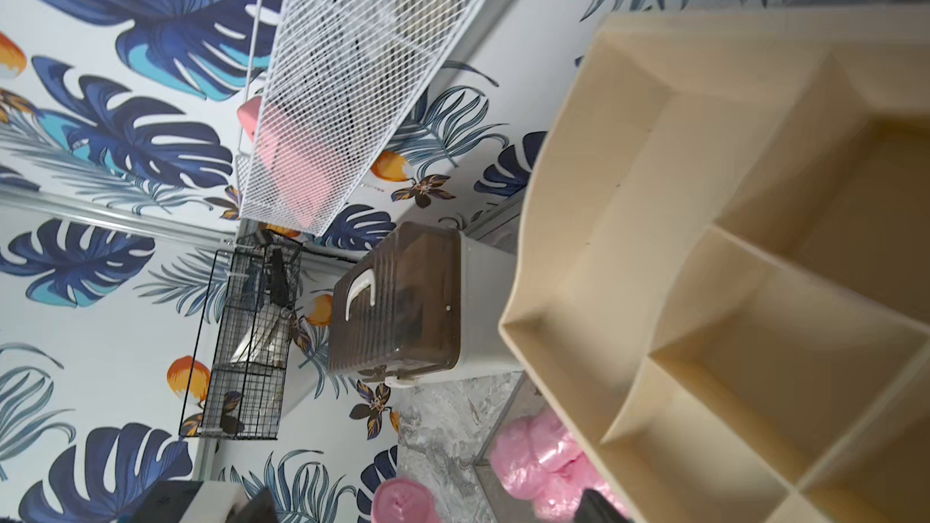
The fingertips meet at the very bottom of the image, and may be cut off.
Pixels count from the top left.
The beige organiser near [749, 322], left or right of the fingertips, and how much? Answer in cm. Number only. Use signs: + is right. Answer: 12.0
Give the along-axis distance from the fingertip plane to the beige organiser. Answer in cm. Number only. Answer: 6.4
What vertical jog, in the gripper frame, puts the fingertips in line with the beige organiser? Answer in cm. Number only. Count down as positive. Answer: -1.4
